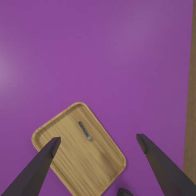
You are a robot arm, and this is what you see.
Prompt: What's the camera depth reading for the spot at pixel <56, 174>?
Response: about 20.5 cm

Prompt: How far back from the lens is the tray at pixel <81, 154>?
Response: about 21.7 cm

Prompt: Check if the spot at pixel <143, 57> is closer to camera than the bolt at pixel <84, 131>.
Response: no

